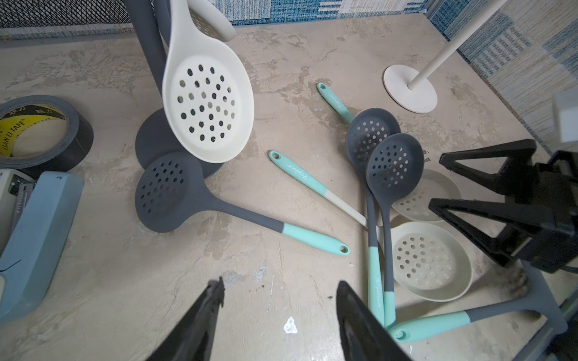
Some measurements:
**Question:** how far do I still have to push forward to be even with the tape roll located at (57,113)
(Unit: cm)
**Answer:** Approximately 22.9 cm

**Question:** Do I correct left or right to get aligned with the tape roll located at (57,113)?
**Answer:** Left

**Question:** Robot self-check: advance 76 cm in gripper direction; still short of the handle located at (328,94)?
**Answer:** No

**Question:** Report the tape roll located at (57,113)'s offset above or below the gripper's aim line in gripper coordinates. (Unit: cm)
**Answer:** 3.2 cm up

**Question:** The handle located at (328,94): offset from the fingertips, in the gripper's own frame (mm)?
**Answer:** 98 mm right / 40 mm up / 371 mm forward

